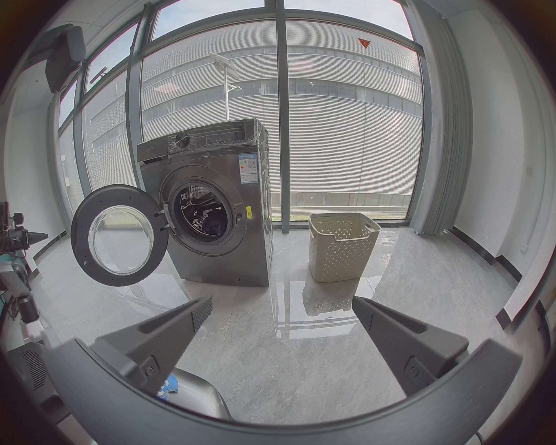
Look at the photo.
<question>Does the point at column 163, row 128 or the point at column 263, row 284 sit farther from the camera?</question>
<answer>Probably the point at column 163, row 128.</answer>
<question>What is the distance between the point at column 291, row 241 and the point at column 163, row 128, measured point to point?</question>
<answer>Somewhere around 1627 millimetres.</answer>
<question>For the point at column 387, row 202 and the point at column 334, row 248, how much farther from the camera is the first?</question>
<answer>Looks like 663 millimetres.</answer>
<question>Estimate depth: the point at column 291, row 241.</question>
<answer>1272 millimetres from the camera.</answer>
